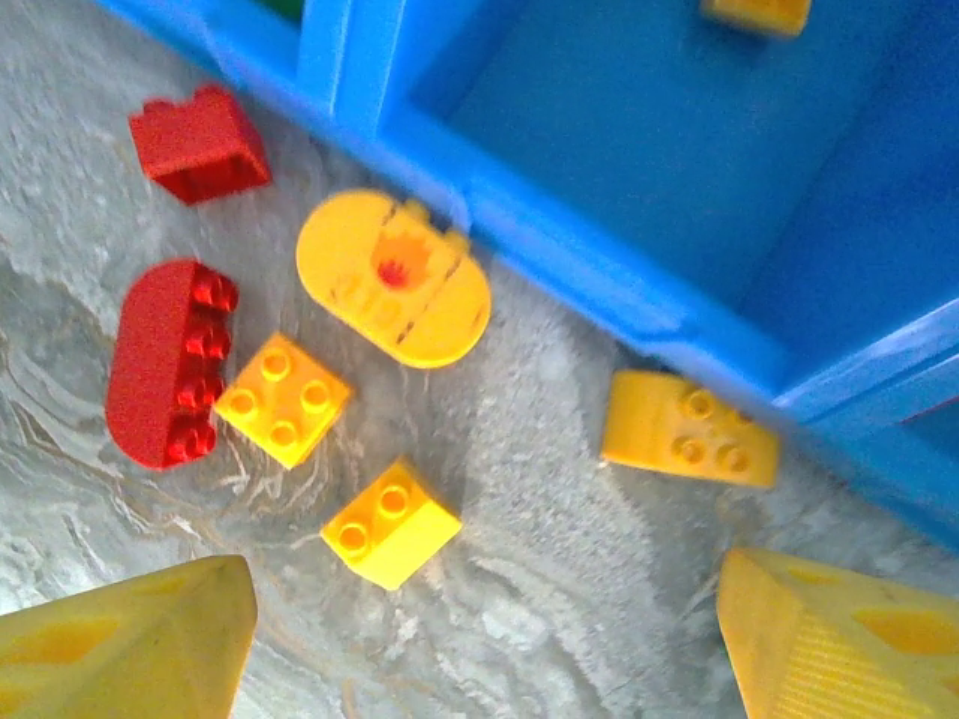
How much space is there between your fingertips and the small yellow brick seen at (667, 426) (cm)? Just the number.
11.9
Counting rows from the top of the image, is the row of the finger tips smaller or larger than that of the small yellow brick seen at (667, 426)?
larger
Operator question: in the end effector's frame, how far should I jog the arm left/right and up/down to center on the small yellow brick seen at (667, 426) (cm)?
right 6.1 / down 3.1
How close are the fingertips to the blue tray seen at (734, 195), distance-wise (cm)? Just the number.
18.1
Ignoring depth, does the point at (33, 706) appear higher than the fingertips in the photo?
no
